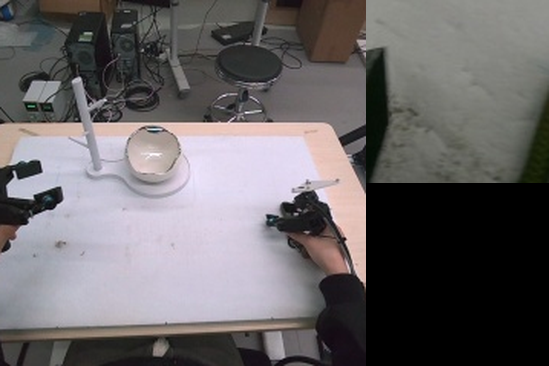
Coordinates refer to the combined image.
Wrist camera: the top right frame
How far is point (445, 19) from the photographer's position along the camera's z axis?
11.7cm

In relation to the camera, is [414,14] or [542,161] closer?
[542,161]

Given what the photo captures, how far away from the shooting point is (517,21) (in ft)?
0.378

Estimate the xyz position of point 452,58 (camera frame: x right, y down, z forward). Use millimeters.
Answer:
(-2, -10, 111)

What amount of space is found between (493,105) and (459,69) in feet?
0.049

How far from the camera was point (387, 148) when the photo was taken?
102 mm

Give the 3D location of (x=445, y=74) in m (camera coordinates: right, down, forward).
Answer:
(-0.004, -0.005, 0.109)

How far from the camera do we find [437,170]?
0.324 ft

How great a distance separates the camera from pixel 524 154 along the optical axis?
0.099m

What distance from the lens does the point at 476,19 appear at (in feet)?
0.381

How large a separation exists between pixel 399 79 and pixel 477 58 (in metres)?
0.024

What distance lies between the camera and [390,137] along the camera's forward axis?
10.3 cm

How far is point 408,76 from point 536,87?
37 millimetres

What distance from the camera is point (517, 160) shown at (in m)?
0.099
